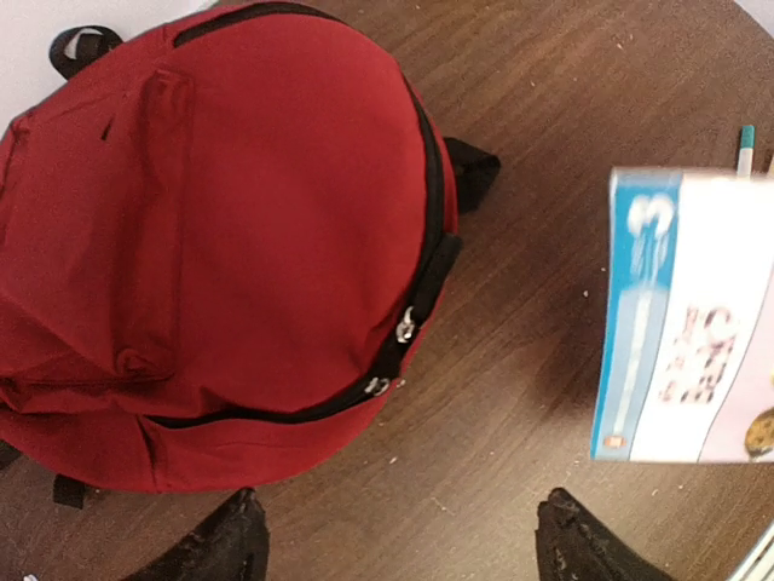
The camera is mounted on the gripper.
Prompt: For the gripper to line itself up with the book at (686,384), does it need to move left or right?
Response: Right.

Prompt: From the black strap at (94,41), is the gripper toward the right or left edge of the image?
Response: Right.

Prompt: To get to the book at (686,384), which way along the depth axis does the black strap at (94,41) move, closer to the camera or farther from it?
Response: Closer.

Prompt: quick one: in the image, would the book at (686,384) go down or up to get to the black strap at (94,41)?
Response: Up.

